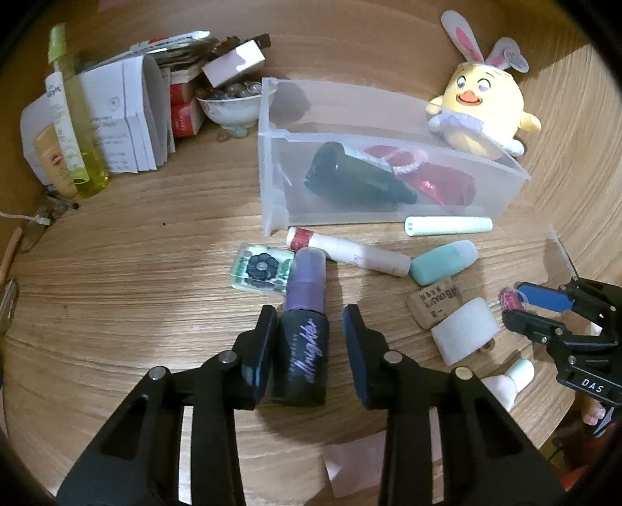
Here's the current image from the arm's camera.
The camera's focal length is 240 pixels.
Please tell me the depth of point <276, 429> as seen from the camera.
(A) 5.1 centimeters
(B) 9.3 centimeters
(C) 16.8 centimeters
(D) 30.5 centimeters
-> B
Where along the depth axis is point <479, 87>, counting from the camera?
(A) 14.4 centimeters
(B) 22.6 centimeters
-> B
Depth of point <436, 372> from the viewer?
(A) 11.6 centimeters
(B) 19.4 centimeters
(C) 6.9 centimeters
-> C
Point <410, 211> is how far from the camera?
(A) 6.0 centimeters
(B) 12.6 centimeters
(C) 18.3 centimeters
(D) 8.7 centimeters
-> C
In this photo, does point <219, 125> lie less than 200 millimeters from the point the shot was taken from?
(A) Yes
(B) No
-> B
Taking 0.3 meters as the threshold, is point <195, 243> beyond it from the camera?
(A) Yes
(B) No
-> B
